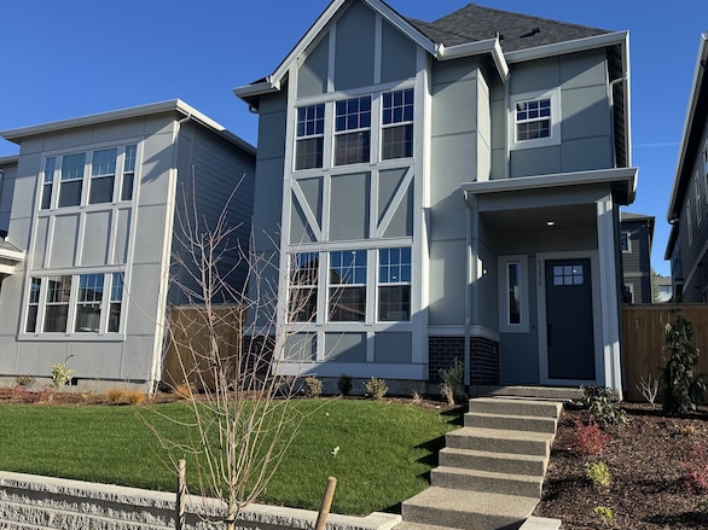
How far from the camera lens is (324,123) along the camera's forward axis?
1261 cm

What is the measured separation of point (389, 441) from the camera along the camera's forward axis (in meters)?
7.94

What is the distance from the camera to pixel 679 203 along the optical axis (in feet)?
69.9

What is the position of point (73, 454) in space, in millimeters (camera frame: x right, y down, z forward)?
(-3756, 2536, 8370)

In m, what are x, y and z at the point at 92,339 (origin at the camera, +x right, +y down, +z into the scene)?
(-6.11, 1.75, 14.62)

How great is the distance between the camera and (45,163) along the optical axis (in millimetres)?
16026

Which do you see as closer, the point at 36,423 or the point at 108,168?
the point at 36,423

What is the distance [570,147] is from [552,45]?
6.63 ft

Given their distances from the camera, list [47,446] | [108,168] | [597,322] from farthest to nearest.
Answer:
1. [108,168]
2. [597,322]
3. [47,446]

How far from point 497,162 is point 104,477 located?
29.3 feet

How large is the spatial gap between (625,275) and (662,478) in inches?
831

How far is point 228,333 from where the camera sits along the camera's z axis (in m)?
13.8

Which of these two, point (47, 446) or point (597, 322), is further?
point (597, 322)

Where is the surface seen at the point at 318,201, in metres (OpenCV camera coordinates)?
(-0.71, -1.27, 12.37)

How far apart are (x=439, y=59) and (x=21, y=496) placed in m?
9.89

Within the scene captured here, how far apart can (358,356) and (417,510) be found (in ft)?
17.2

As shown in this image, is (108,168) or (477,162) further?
(108,168)

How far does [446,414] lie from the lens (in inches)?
360

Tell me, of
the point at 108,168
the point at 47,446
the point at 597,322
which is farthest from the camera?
the point at 108,168

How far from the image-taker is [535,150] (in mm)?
12127

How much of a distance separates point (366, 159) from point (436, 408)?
510 cm

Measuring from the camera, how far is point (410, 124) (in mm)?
11907

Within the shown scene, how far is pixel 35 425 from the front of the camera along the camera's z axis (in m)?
9.94
